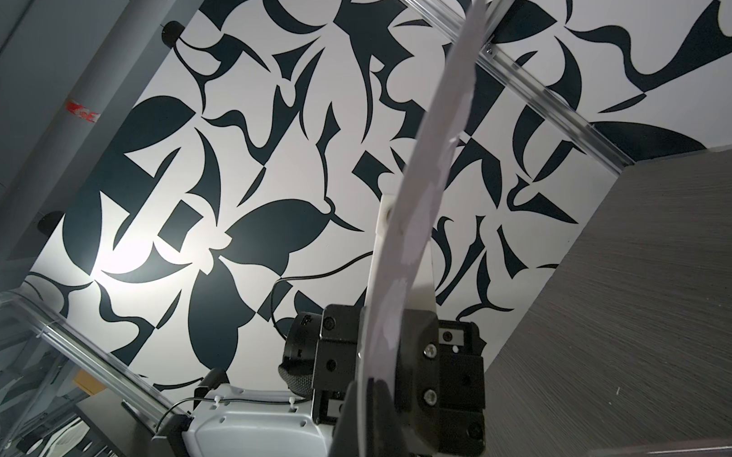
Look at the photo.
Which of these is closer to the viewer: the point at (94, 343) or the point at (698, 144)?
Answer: point at (698, 144)
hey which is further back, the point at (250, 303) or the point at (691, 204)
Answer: point at (250, 303)
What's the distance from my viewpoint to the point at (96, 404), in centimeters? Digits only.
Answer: 67.1
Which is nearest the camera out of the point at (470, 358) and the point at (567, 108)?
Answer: point at (470, 358)
